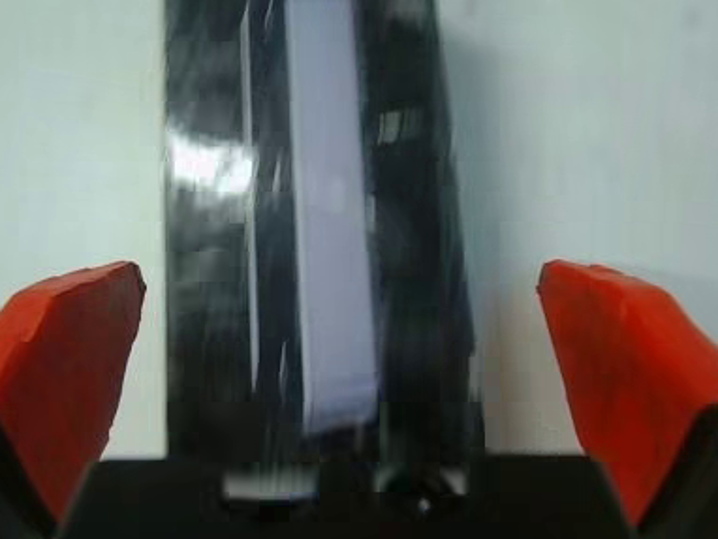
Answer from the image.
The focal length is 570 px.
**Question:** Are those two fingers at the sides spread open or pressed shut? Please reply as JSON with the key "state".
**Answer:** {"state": "open"}

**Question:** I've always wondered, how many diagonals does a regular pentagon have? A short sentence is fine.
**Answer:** A regular pentagon has five diagonals.

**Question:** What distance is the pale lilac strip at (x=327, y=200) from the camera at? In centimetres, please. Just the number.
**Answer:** 11.2

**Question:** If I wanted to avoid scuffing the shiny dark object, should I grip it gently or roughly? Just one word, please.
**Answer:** Gently

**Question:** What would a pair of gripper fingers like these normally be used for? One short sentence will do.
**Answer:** They are normally used to grasp and hold objects.

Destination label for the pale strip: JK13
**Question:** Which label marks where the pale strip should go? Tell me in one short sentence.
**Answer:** The pale strip should go to the place labelled JK13.

